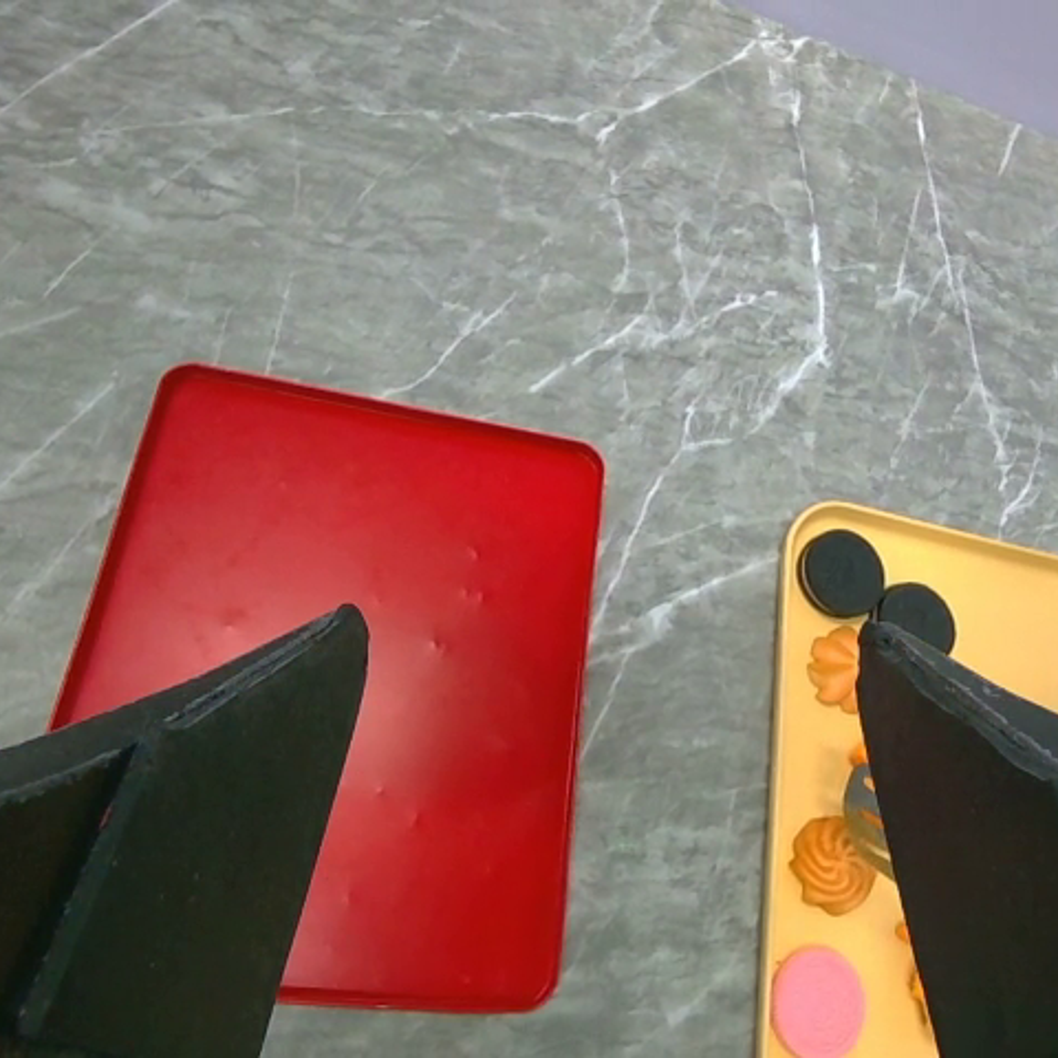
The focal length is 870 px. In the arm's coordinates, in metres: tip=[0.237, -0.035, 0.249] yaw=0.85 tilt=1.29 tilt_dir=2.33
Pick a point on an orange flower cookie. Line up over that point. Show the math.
Orange flower cookie: pixel (834, 876)
Where the gripper would land: (440, 783)
Gap right in the picture: about 0.175 m
Gap up in the picture: about -0.033 m
Picture right, in the arm's axes = (cos(yaw), sin(yaw)) = (cos(0.85), sin(0.85)) = (0.660, 0.751)
Picture up, in the arm's axes = (-sin(yaw), cos(yaw)) = (-0.751, 0.660)
Move = gap right * picture right + gap up * picture up = 0.175 * (0.660, 0.751) + (-0.033) * (-0.751, 0.660) = (0.140, 0.110) m
Target = tip + move = (0.237, -0.035) + (0.140, 0.110) = (0.377, 0.075) m
Length of the move = sqrt(0.140^2 + 0.110^2) = 0.178 m
Already lined up (within 0.02 m)? 0.178 >= 0.02, so no
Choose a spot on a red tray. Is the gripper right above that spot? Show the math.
Red tray: pixel (281, 501)
Where the gripper would land: (440, 783)
Gap right in the picture: about -0.082 m
Gap up in the picture: about 0.114 m
Picture right, in the arm's axes = (cos(yaw), sin(yaw)) = (cos(0.85), sin(0.85)) = (0.660, 0.751)
Picture up, in the arm's axes = (-sin(yaw), cos(yaw)) = (-0.751, 0.660)
Move = gap right * picture right + gap up * picture up = -0.082 * (0.660, 0.751) + 0.114 * (-0.751, 0.660) = (-0.140, 0.014) m
Target = tip + move = (0.237, -0.035) + (-0.140, 0.014) = (0.097, -0.021) m
Length of the move = sqrt((-0.140)^2 + 0.014^2) = 0.141 m
Lined up (within 0.02 m)? 0.141 >= 0.02, so no
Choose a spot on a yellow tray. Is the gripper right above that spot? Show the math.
Yellow tray: pixel (1039, 618)
Where the gripper would land: (440, 783)
Gap right in the picture: about 0.319 m
Gap up in the picture: about 0.106 m
Picture right, in the arm's axes = (cos(yaw), sin(yaw)) = (cos(0.85), sin(0.85)) = (0.660, 0.751)
Picture up, in the arm's axes = (-sin(yaw), cos(yaw)) = (-0.751, 0.660)
Move = gap right * picture right + gap up * picture up = 0.319 * (0.660, 0.751) + 0.106 * (-0.751, 0.660) = (0.131, 0.310) m
Target = tip + move = (0.237, -0.035) + (0.131, 0.310) = (0.368, 0.275) m
Length of the move = sqrt(0.131^2 + 0.310^2) = 0.337 m
Lined up (within 0.02 m)? 0.337 >= 0.02, so no
